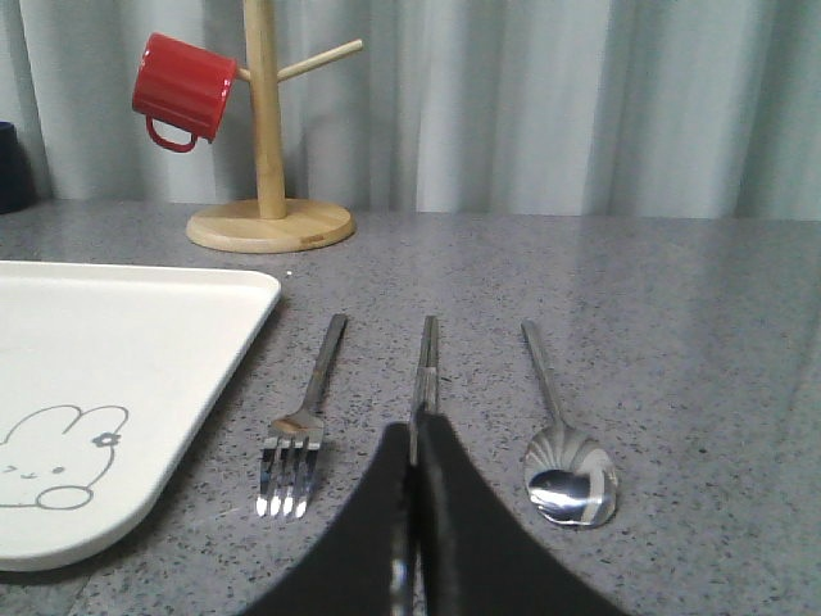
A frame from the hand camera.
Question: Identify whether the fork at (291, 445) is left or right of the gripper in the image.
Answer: Hmm, left.

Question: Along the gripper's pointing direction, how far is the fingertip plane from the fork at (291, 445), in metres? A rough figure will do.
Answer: Around 0.12 metres forward.

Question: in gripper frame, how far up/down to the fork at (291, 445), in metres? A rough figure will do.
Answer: The gripper should go 0.08 metres down.

